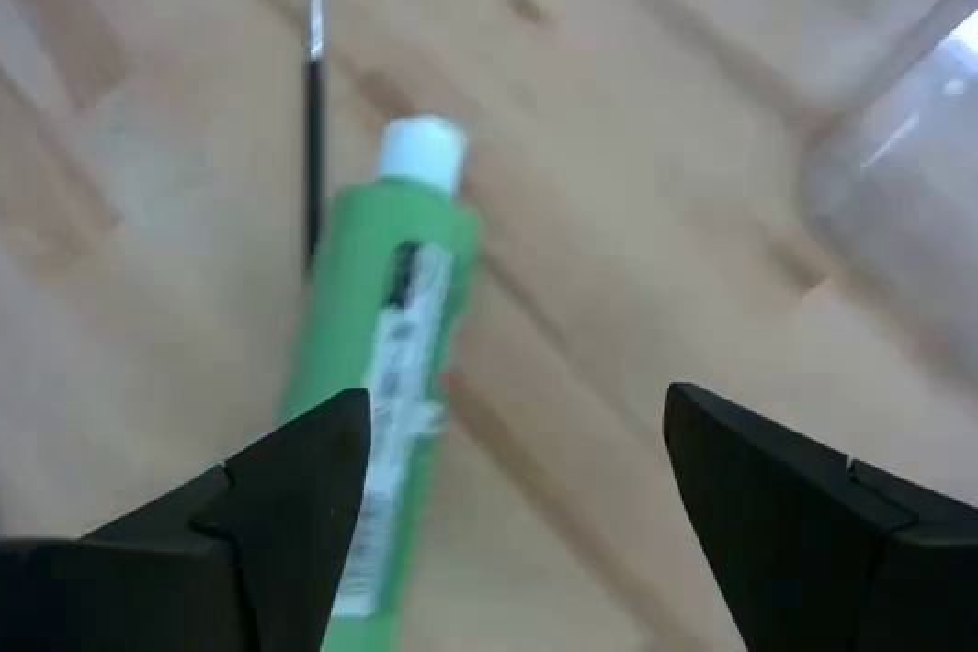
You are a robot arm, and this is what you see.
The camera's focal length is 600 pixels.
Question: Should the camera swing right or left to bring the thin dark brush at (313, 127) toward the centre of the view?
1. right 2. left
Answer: 2

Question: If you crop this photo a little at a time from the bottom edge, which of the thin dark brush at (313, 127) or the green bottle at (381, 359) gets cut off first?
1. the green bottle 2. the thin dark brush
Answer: 1

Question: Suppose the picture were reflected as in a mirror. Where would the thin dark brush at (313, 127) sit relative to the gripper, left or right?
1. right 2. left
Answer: 1

